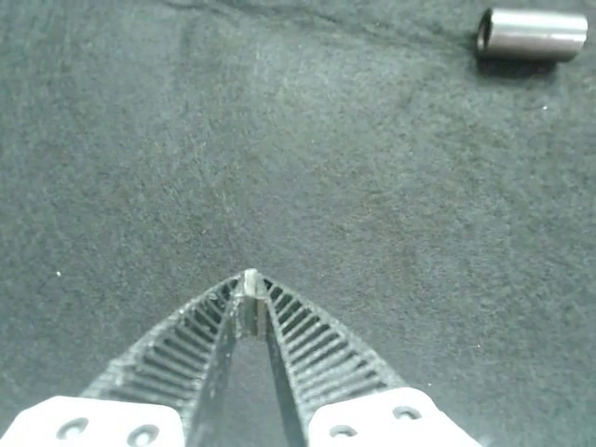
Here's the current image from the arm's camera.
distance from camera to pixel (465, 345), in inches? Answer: About 6.2 in
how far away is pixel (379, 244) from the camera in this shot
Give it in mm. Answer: About 163 mm
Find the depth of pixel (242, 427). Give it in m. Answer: About 0.156 m
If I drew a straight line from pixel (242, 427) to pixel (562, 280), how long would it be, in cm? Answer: About 13.4 cm
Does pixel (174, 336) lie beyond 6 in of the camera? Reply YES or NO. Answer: NO
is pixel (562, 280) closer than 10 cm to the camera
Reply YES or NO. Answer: NO
